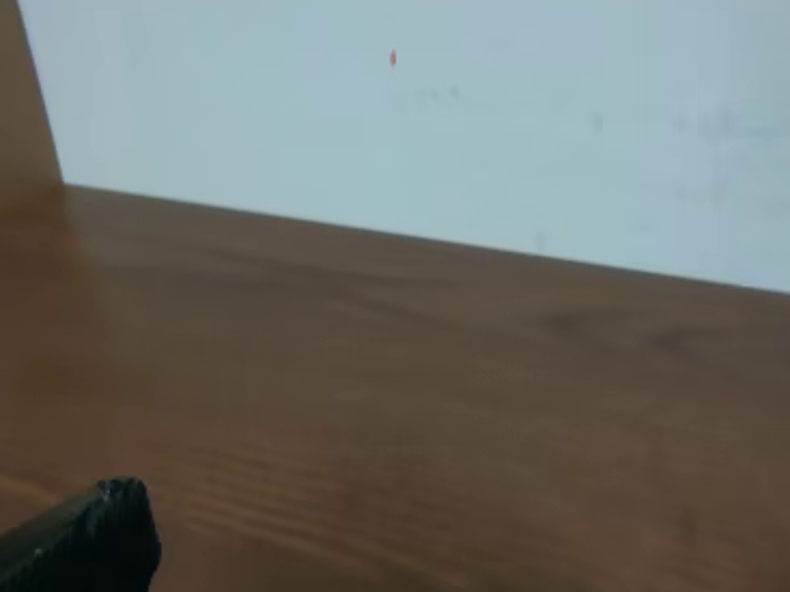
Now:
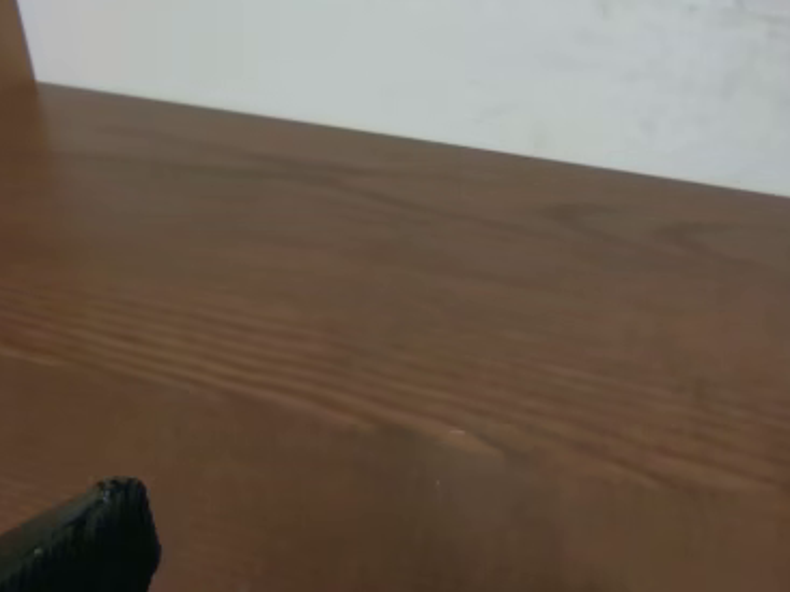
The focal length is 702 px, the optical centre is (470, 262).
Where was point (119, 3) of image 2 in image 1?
[141, 113]
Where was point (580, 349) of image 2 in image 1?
[575, 479]
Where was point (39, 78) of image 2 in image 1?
[67, 180]
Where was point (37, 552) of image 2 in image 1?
on the gripper
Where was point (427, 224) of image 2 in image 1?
[433, 339]
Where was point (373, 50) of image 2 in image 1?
[381, 157]
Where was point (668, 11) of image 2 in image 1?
[660, 124]
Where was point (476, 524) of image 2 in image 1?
out of view
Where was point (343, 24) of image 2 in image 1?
[352, 134]
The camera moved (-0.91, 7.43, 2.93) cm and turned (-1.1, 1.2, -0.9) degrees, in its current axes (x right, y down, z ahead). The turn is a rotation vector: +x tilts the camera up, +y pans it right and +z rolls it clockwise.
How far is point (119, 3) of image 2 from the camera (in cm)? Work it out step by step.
Same point in image 1: (141, 113)
Lens distortion: small
Corrected for the turn = (141, 113) rotated by (1.1, -1.2, 0.9) degrees = (124, 92)
Shift in y = 92 − 3 = 89 px
Pixels from centre = 92 − 262 = -170 px
Depth = (focal length × move down − pixels from centre × move ahead) ÷ shift = (702 × 7.43 − (-170) × 2.93) ÷ 89 = (5215.86 − (-498.1)) ÷ 89 = 5713.96 ÷ 89 = 64.2 cm
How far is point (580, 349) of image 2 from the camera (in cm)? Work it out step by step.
Same point in image 1: (575, 479)
Lens distortion: small
Corrected for the turn = (575, 479) rotated by (1.1, -1.2, 0.9) degrees = (556, 465)
Shift in y = 465 − 349 = 116 px
Pixels from centre = 465 − 262 = 203 px
Depth = (focal length × move down − pixels from centre × move ahead) ÷ shift = (702 × 7.43 − 203 × 2.93) ÷ 116 = (5215.86 − 594.79) ÷ 116 = 4621.07 ÷ 116 = 39.8 cm
